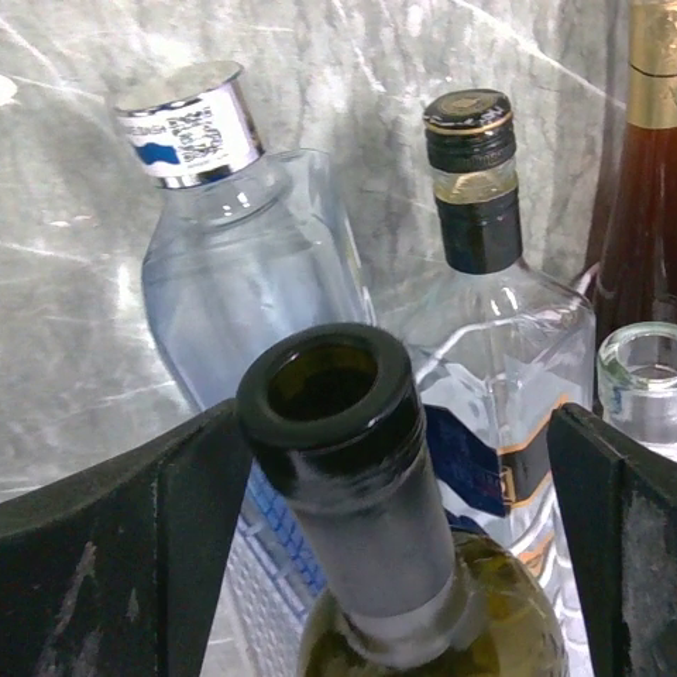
Input: Which side of the image is free of the black cap located at (480, 232), left or right?
Output: left
Input: In this frame rotated by 180 degrees, is the black cap located at (480, 232) to the right or left of the silver cap located at (196, 133)?
Output: left
Input: If you average the pixel positions of the open-mouthed green wine bottle located at (357, 492) and the silver cap located at (196, 133), is the result to the left or right of the silver cap located at (196, 133)?
Output: right
